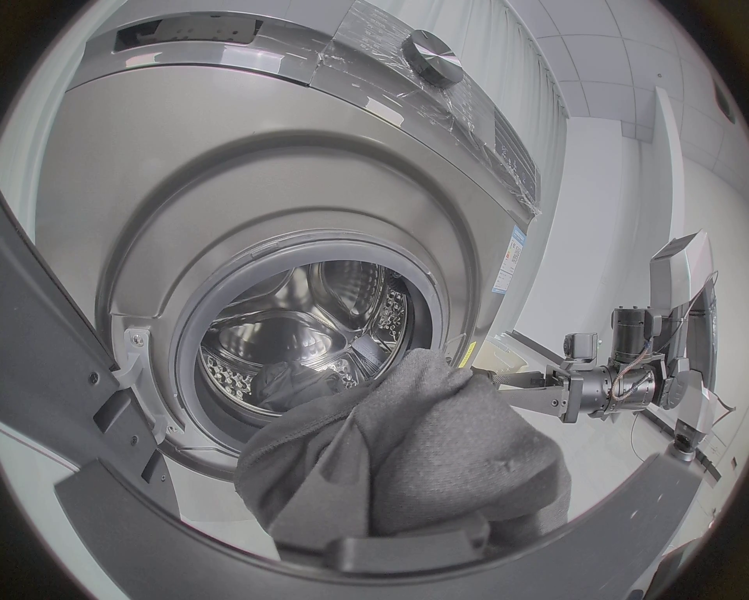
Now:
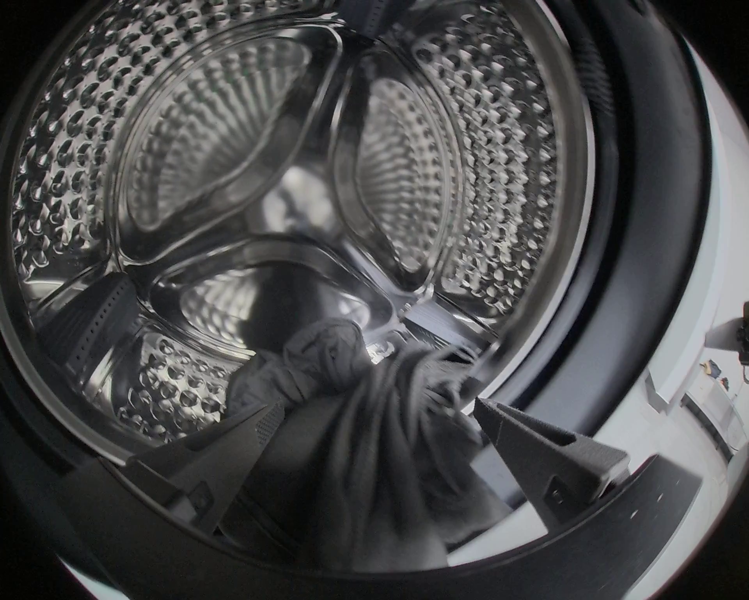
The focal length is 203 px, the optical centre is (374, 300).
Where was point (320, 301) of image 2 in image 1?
[300, 335]
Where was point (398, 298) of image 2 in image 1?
[349, 333]
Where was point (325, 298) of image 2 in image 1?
[304, 334]
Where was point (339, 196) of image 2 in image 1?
[313, 287]
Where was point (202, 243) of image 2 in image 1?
[240, 310]
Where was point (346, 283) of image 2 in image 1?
[318, 327]
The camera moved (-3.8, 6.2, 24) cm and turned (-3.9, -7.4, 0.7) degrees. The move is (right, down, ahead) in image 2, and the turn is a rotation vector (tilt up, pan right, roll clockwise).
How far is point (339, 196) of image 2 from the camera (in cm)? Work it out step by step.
Same point in image 1: (313, 287)
Lens distortion: too large to triangulate
Estimated depth ≈ 22.2 cm
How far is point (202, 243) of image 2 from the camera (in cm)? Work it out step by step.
Same point in image 1: (240, 310)
Lens distortion: too large to triangulate
Estimated depth ≈ 18.6 cm
